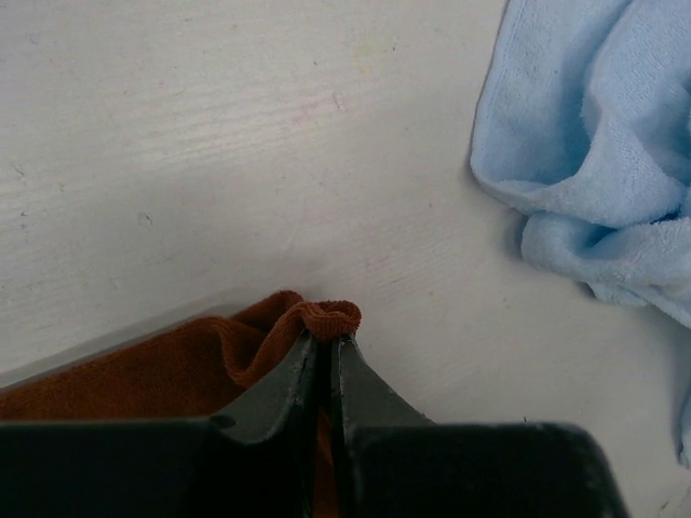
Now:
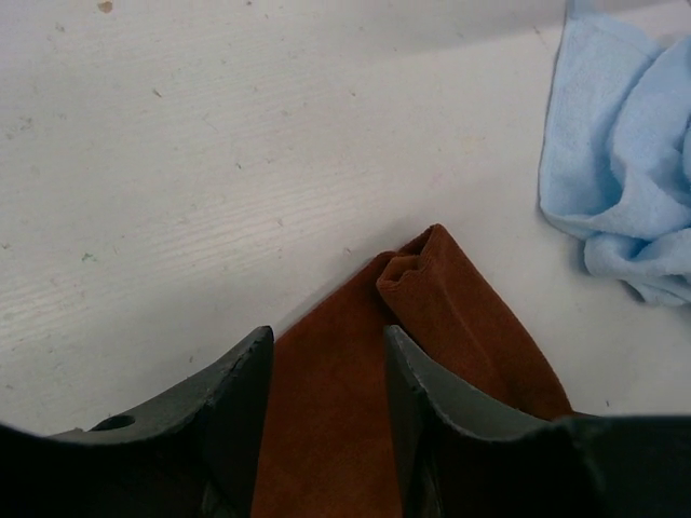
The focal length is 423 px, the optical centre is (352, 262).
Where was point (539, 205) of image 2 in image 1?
[468, 161]
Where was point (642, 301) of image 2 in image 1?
[594, 298]
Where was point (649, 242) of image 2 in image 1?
[613, 230]
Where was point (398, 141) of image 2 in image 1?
[242, 44]
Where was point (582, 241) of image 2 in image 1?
[524, 216]
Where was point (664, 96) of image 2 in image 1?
[690, 3]
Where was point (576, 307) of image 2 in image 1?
[503, 302]
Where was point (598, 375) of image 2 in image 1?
[519, 386]
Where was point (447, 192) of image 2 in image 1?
[323, 133]
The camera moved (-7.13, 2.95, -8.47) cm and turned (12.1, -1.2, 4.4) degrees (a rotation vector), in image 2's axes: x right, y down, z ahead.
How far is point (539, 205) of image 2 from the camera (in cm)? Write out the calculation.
Same point in image 1: (468, 161)
Lens distortion: small
Corrected for the turn = (468, 161) rotated by (-12.1, 1.2, -4.4) degrees = (470, 243)
Parallax in x = 470 - 539 = -69 px
Pixels from centre = 470 - 352 = 118 px
Depth = (focal length * move right - pixels from centre * move ahead) / parallax = (423 * (-7.13) - 118 * (-8.47)) / (-69) = (-3015.99 - (-999.46)) / (-69) = -2016.53 / (-69) = 29.2 cm
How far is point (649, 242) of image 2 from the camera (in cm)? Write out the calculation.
Same point in image 1: (613, 230)
Lens distortion: small
Corrected for the turn = (613, 230) rotated by (-12.1, 1.2, -4.4) degrees = (626, 299)
Parallax in y = 299 - 242 = 57 px
Pixels from centre = 299 - 262 = 37 px
Depth = (focal length * move down - pixels from centre * move ahead) / parallax = (423 * 2.95 - 37 * (-8.47)) / 57 = (1247.85 - (-313.39)) / 57 = 1561.24 / 57 = 27.4 cm
